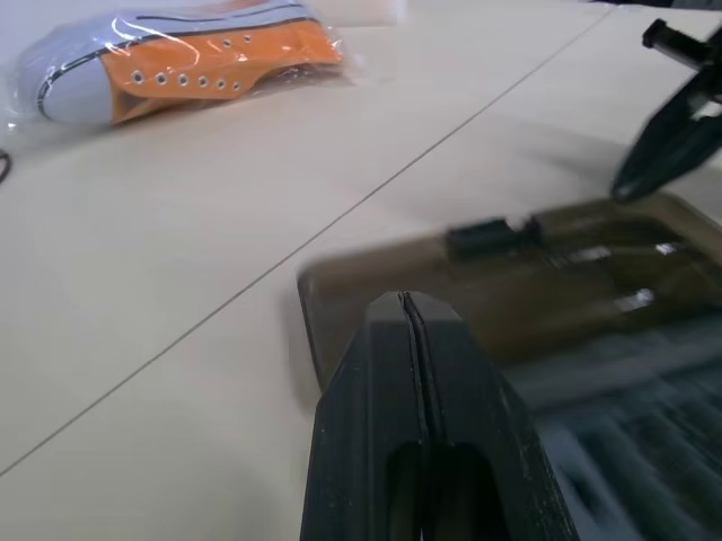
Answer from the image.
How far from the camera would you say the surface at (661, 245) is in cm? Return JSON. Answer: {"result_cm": 21.1}
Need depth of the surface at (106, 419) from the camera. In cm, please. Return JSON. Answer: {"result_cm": 17.7}
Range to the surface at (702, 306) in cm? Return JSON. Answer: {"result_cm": 18.6}
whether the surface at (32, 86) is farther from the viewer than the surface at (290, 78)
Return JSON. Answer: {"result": false}
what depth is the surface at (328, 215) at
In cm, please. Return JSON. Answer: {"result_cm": 26.9}
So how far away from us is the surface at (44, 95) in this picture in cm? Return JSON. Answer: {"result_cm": 32.9}
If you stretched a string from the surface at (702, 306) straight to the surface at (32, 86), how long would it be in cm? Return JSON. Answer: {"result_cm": 44.1}
